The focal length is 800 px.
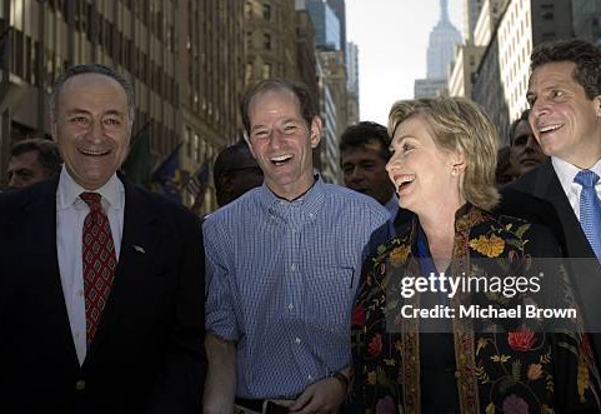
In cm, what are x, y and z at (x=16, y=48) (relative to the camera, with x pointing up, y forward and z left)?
(557, 2831, 995)

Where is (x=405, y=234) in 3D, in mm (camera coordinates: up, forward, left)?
(-115, 3329, -437)

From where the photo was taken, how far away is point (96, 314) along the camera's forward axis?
3.16 m

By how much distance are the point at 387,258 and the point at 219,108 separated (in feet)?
210

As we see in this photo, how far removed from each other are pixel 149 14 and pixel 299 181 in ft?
148

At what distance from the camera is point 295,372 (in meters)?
3.53

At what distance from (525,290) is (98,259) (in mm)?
1668

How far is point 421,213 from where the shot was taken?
332 centimetres

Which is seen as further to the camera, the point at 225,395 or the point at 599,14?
the point at 599,14

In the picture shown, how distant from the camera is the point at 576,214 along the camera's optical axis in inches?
143

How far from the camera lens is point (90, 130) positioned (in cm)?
339

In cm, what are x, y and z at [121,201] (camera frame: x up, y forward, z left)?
(2, 346, 77)

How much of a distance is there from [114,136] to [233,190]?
112 inches

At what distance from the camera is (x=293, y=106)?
12.1ft

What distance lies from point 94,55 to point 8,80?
32.8ft

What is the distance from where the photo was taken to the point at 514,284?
294 cm

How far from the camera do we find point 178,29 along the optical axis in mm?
53622

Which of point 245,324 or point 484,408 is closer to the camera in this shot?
point 484,408

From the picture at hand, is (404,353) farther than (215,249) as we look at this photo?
No

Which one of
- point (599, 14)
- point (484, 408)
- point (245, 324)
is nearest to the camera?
point (484, 408)

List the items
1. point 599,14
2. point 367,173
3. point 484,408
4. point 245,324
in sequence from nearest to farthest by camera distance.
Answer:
point 484,408 → point 245,324 → point 367,173 → point 599,14

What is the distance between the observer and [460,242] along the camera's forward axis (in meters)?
3.13

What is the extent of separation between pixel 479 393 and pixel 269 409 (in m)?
1.02
